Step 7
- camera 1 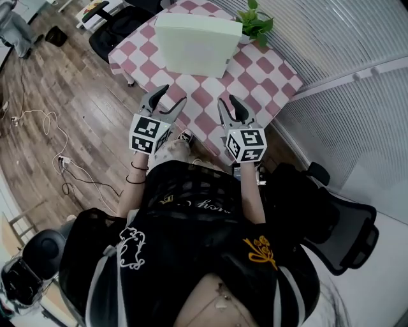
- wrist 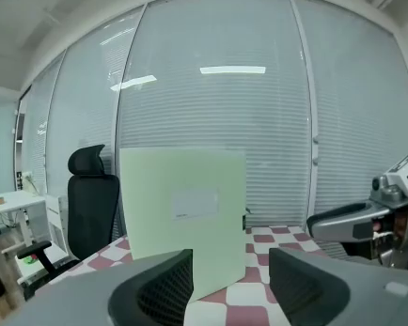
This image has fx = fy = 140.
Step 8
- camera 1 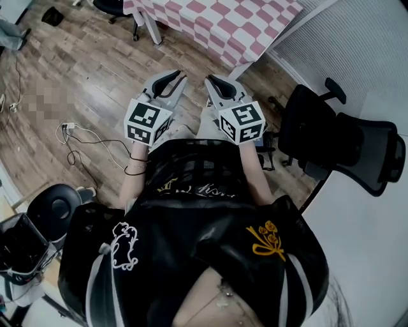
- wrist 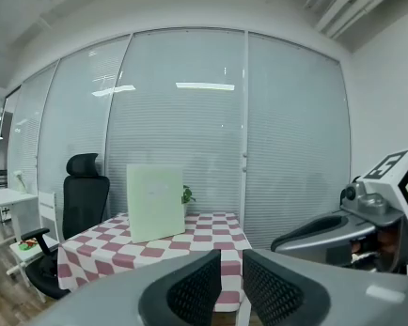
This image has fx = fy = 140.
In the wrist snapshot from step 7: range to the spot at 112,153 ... 32.7 inches
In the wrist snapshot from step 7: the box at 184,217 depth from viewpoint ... 9.6 inches
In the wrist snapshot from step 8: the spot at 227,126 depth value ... 41.2 inches
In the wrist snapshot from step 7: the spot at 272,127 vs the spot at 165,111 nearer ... the spot at 272,127
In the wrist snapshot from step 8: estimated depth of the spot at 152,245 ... 20.4 inches
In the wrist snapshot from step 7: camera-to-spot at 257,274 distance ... 11.5 inches
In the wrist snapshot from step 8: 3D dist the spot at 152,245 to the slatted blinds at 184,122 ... 33.1 inches
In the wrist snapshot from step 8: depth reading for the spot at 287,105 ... 40.4 inches
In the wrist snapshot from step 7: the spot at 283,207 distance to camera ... 23.9 inches
